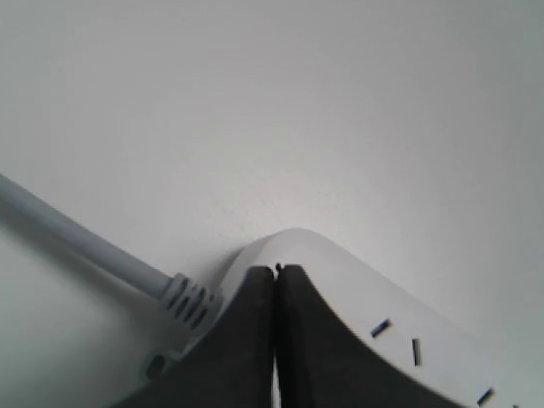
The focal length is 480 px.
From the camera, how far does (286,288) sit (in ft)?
0.336

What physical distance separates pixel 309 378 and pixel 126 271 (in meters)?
0.080

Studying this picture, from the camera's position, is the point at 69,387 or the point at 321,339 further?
the point at 69,387

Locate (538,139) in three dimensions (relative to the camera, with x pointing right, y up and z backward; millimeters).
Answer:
(134, 33, -247)

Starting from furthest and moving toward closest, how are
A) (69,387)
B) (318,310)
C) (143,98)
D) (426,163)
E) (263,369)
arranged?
(426,163) > (143,98) > (69,387) > (318,310) > (263,369)

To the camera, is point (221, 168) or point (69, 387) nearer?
point (69, 387)

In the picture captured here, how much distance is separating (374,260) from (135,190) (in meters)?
0.093

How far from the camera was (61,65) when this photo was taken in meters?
0.156

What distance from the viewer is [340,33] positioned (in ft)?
0.689

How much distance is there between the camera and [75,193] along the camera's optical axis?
0.486 ft

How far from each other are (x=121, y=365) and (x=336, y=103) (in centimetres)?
12.6

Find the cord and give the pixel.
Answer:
(55, 230)

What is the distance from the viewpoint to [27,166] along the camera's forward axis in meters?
0.144

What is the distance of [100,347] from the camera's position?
0.464 feet

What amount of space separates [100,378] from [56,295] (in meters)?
0.027

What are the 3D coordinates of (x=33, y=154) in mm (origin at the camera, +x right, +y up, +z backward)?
(-72, 15, -146)

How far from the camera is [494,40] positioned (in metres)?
0.252

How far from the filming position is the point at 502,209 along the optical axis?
22.4cm
